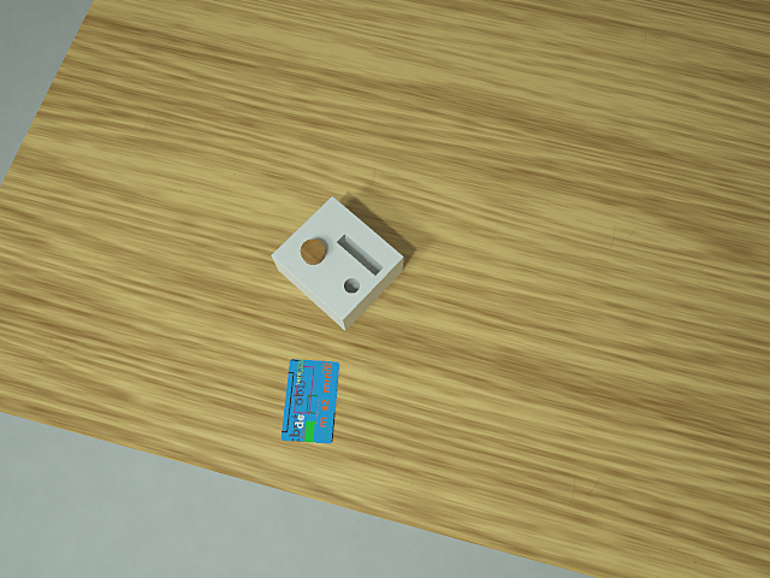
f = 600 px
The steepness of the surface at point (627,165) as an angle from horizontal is 0°.
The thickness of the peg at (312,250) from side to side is 2.6 centimetres.
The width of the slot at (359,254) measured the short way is 1.3 centimetres.
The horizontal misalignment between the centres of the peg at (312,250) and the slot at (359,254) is 4.9 centimetres.
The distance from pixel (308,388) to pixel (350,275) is 13.0 centimetres.
